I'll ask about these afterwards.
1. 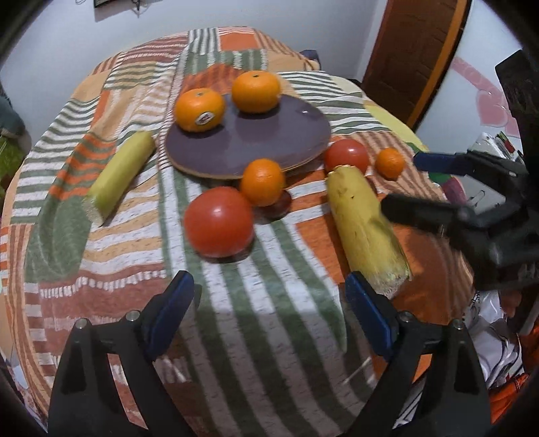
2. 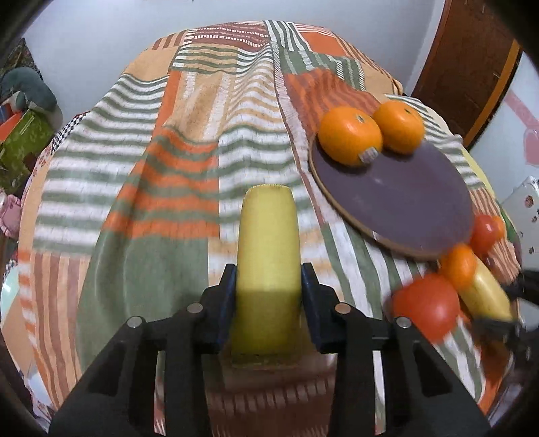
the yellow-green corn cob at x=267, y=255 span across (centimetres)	3.3
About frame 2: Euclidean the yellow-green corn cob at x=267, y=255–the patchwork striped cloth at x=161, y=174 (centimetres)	12.2
